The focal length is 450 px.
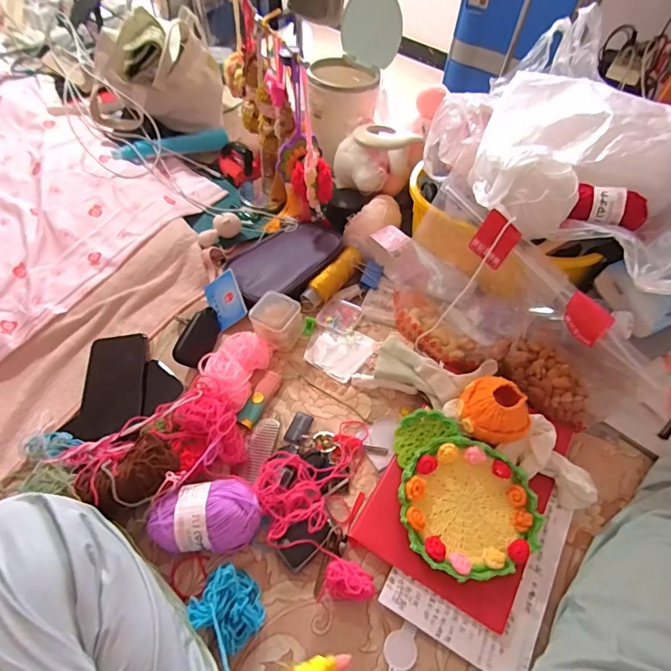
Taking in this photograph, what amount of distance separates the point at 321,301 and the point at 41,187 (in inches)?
21.16

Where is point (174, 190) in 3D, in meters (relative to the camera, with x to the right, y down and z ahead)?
(-0.287, -0.258, 0.797)

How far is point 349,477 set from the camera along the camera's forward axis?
54.0 cm

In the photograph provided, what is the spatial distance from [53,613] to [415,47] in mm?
2810

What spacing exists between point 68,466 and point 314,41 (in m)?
1.63

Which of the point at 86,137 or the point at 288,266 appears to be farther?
the point at 86,137

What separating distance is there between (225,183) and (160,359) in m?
0.40

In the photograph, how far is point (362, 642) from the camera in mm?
454

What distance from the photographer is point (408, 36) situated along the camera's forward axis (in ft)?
7.81

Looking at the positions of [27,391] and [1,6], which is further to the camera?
[1,6]

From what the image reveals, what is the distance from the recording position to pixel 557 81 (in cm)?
49.4

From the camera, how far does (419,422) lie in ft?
1.79

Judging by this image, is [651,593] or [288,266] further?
[288,266]

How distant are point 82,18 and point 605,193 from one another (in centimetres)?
104.6

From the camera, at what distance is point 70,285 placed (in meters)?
0.67

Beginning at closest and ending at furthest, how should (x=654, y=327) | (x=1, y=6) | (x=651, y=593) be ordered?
1. (x=651, y=593)
2. (x=654, y=327)
3. (x=1, y=6)

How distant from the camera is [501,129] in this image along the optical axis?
492 millimetres

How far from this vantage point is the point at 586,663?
39.2 cm

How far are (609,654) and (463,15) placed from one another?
1.70 metres

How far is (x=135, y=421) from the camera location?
1.802 ft

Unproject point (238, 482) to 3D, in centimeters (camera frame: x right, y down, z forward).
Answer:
(-10.7, 16.2, 49.4)

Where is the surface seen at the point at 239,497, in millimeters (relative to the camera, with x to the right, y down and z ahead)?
(-102, 171, 475)

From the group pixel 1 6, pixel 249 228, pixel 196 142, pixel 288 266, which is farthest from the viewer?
pixel 1 6
